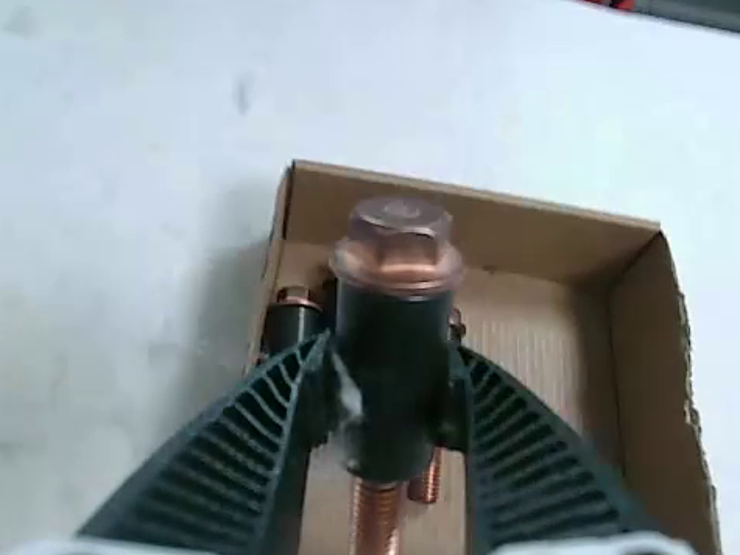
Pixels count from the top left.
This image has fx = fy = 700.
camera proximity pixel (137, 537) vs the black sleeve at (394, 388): pixel (137, 537)
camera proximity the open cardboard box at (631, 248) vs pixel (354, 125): the open cardboard box at (631, 248)
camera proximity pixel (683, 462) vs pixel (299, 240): pixel (683, 462)
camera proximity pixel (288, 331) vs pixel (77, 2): pixel (288, 331)
